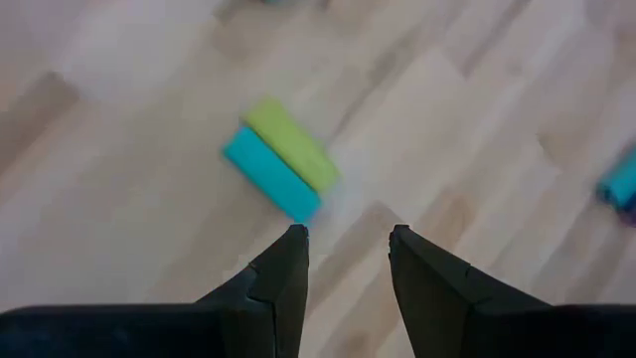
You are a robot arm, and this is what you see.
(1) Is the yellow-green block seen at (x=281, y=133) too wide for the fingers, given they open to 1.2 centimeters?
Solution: yes
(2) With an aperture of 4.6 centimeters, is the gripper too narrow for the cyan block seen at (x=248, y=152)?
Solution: no
